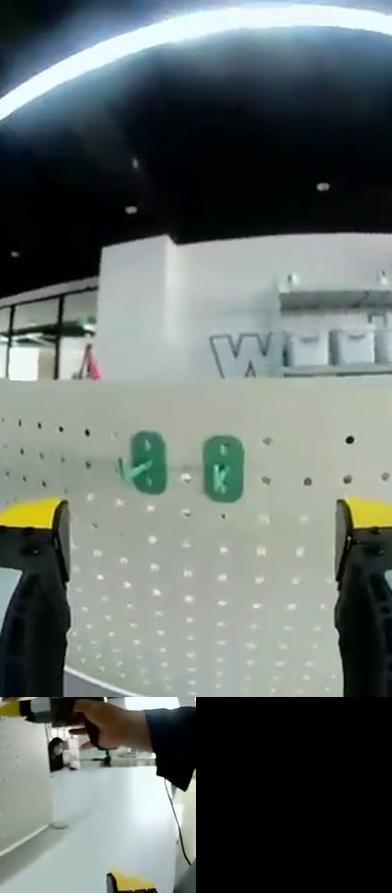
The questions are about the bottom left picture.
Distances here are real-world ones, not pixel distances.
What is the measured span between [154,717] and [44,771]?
390mm

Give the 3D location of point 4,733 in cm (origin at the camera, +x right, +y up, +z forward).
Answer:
(-21.1, 14.6, 38.5)

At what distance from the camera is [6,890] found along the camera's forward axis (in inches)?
11.12

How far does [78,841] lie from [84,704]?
342mm

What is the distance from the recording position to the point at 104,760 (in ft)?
7.350

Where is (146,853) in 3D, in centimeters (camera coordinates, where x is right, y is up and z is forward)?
(12.1, -13.1, 41.6)

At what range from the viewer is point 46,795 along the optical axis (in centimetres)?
56.4

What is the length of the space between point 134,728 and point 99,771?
1.506m

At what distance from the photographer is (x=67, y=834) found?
1.720ft

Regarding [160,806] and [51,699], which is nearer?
[51,699]

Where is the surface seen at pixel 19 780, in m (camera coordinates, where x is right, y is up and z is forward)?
(-0.197, 0.038, 0.443)

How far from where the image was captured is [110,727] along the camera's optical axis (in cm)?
26.5

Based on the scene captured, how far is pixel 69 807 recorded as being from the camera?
774 millimetres

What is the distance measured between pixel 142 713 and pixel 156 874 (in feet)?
0.925

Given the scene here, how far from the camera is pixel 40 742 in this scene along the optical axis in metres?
0.519

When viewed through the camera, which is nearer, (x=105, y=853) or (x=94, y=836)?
(x=105, y=853)

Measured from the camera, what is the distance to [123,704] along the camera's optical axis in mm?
5067

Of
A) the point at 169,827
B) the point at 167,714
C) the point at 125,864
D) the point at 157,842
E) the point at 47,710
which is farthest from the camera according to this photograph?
the point at 169,827

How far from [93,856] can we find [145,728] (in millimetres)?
288

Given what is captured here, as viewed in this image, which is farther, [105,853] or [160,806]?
[160,806]

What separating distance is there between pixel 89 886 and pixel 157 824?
330 mm

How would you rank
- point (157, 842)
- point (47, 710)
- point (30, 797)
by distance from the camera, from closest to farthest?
point (47, 710) → point (157, 842) → point (30, 797)

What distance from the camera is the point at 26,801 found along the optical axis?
478 mm
